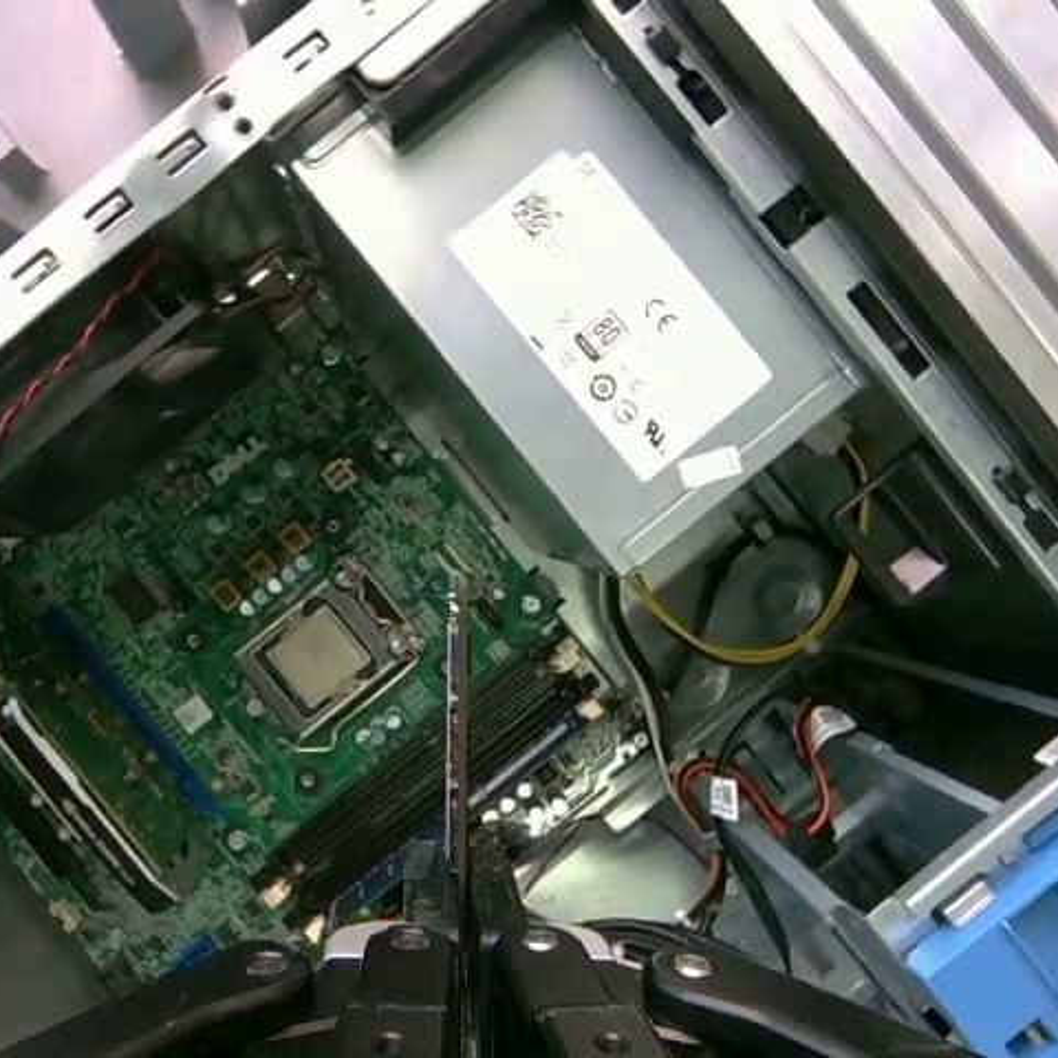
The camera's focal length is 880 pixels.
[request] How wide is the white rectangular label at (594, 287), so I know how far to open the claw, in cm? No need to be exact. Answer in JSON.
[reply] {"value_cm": 4}
